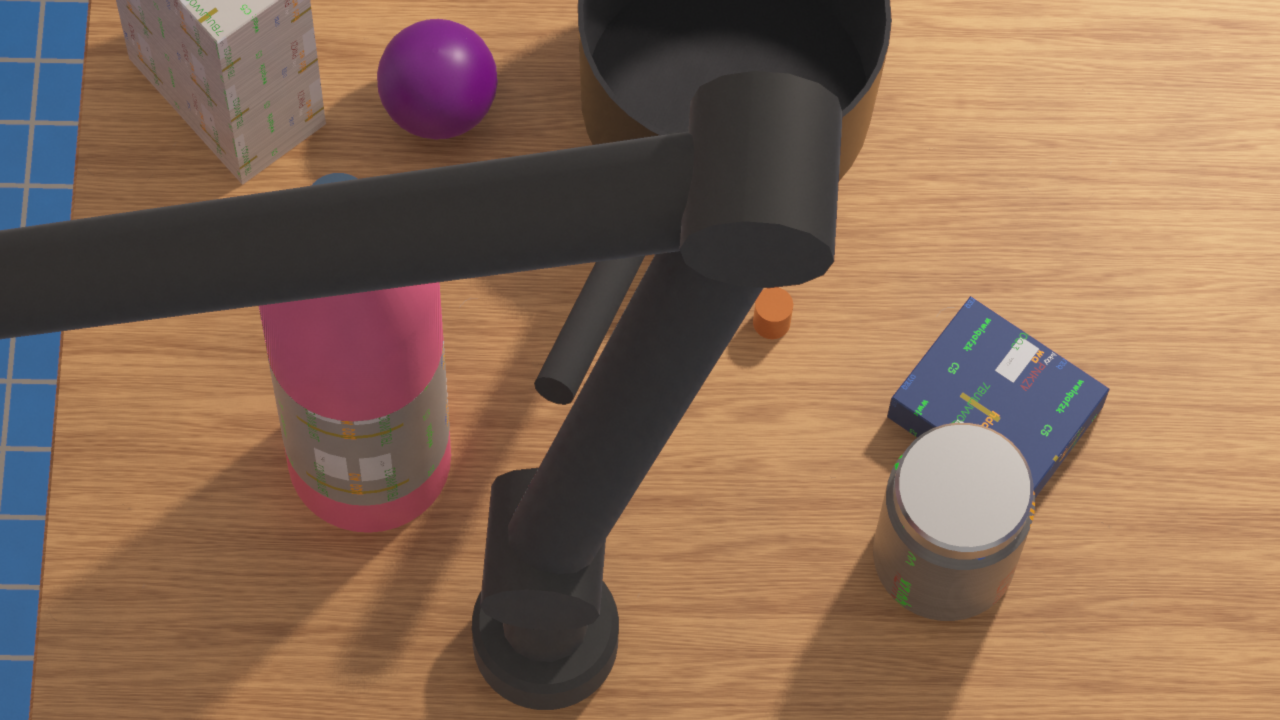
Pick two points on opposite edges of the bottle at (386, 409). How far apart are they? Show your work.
Actual size ≈ 8.5 cm
Edges: (280, 423), (447, 402)
Size in pixels = √((447 - 280)² + (423 - 402)²) = 168 px
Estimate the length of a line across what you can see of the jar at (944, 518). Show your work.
Actual size ≈ 7.5 cm
Edges: (884, 497), (1023, 545)
Size in pixels = √((1023 - 884)² + (545 - 497)²) = 147 px
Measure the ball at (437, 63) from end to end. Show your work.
Actual size ≈ 6.5 cm
Edges: (437, 19), (437, 138)
Size in pixels = 138 - 19 = 119 px
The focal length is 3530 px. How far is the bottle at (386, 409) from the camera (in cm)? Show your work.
Distance = focal length · actual size / size in pixels = 3530 · 8.5 / 168 = 178.6 cm
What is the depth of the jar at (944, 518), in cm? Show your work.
Distance = focal length · actual size / size in pixels = 3530 · 7.5 / 147 = 180.1 cm
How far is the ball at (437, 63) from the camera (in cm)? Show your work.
Distance = focal length · actual size / size in pixels = 3530 · 6.5 / 119 = 192.8 cm
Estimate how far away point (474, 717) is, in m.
1.842
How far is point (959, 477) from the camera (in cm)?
178.9
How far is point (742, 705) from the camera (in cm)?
184.8
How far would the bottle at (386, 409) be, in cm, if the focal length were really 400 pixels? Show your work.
Distance = focal length · actual size / size in pixels = 400 · 8.5 / 168 = 20.2 cm
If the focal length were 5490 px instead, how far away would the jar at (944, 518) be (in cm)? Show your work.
Distance = focal length · actual size / size in pixels = 5490 · 7.5 / 147 = 280.1 cm
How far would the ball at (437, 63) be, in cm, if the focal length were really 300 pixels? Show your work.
Distance = focal length · actual size / size in pixels = 300 · 6.5 / 119 = 16.4 cm
